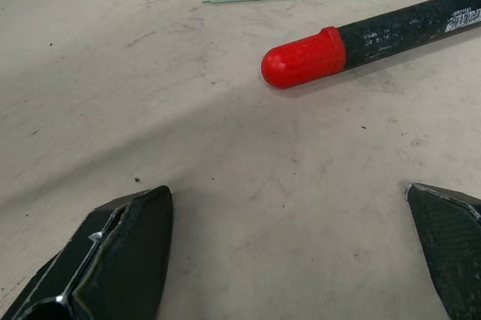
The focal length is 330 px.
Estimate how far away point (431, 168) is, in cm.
10.9
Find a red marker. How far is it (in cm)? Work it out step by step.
Location: (335, 50)
Edges: (377, 16), (389, 55)
Span in the image = √((389 - 377)² + (55 - 16)²) = 41 px
Real span ≈ 1.7 cm
Depth = focal length × real span / span in the image = 330 × 1.7 / 41 = 13.7 cm
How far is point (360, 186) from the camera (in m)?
0.10
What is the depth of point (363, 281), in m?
0.09
